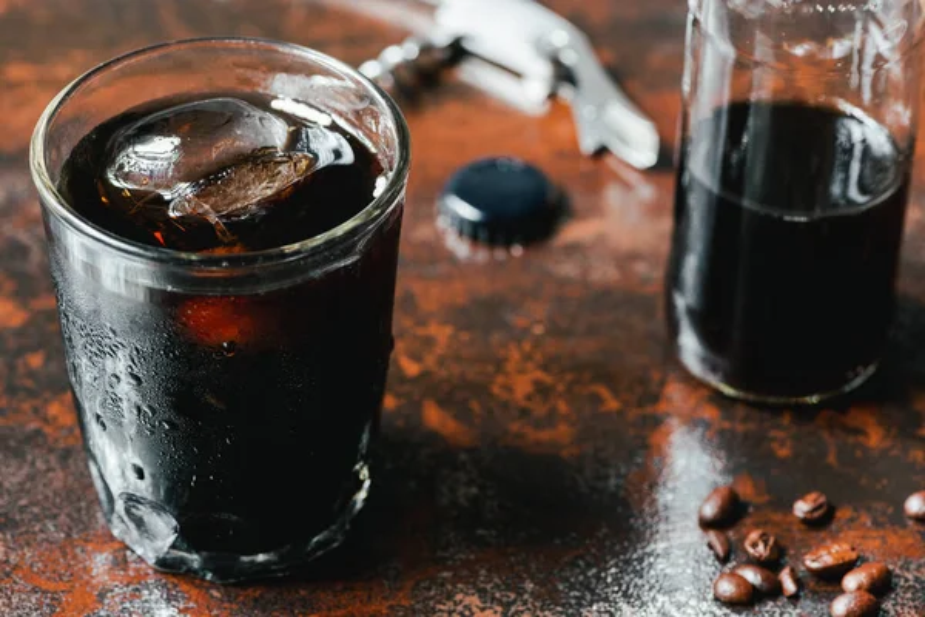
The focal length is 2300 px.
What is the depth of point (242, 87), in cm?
53.1
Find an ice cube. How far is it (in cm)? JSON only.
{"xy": [218, 159], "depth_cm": 49.3}
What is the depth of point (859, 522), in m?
0.55
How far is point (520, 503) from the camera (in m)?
0.56
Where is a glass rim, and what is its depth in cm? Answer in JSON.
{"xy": [221, 259], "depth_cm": 46.4}
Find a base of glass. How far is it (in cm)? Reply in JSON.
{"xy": [258, 560], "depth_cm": 53.2}
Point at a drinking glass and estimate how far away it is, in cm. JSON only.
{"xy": [225, 330], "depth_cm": 47.8}
